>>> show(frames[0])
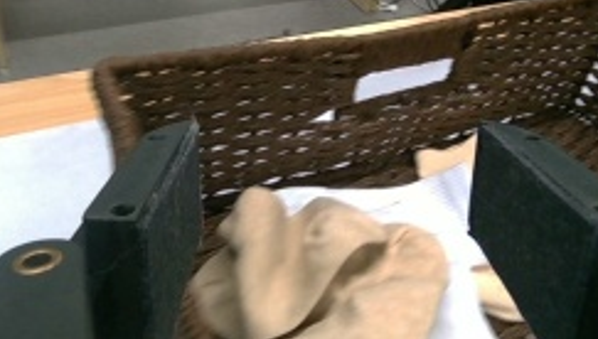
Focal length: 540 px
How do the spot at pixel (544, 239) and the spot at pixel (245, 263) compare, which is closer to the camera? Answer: Pretty sure it's the spot at pixel (544, 239).
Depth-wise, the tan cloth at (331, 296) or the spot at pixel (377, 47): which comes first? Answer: The tan cloth at (331, 296), it seems.
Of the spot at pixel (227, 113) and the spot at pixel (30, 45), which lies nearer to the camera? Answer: That's the spot at pixel (227, 113).
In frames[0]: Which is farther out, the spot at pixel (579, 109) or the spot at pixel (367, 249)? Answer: The spot at pixel (579, 109) is the farther one.
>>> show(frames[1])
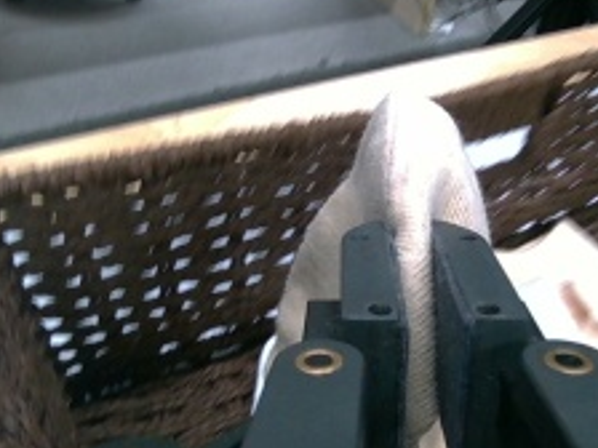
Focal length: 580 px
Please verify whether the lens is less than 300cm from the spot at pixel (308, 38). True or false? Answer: true
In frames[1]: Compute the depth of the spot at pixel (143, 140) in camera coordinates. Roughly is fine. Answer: Roughly 40cm.
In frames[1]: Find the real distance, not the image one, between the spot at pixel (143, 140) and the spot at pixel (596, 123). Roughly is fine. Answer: Roughly 28cm.
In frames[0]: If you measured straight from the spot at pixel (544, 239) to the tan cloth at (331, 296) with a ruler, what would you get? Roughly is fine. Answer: Estimated: 18cm.
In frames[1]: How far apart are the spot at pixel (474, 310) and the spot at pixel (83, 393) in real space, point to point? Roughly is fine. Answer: That's roughly 21cm.
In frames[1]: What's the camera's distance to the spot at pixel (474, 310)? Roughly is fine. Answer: I'd say 8cm.
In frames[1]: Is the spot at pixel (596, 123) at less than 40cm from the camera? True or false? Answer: true
